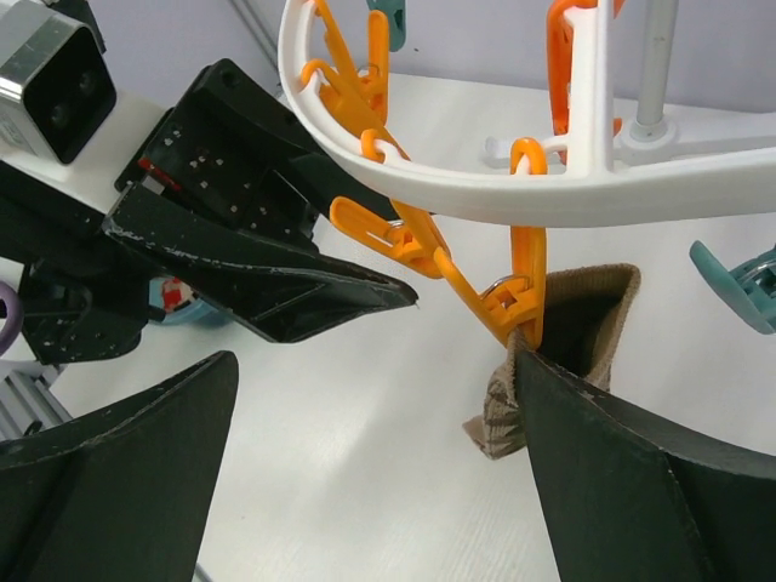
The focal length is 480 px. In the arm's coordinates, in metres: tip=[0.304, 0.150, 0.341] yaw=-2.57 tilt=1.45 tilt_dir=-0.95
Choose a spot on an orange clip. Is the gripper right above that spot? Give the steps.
Orange clip: at (515, 303)
Going straight down, the gripper lands at: (511, 508)
Offset right in the picture ≈ 0.045 m
Offset up in the picture ≈ 0.018 m
Picture right, in the arm's axes = (cos(yaw), sin(yaw)) = (cos(-2.57), sin(-2.57)) = (-0.841, -0.541)
Picture up, in the arm's axes = (-sin(yaw), cos(yaw)) = (0.541, -0.841)
Move = offset right × picture right + offset up × picture up = 0.045 × (-0.841, -0.541) + 0.018 × (0.541, -0.841) = (-0.028, -0.039) m
New position = tip + move = (0.304, 0.150) + (-0.028, -0.039) = (0.276, 0.111) m
Length of the move = √((-0.028)² + (-0.039)²) = 0.048 m
Lined up (within 0.02 m)? 0.048 ≥ 0.02, so no
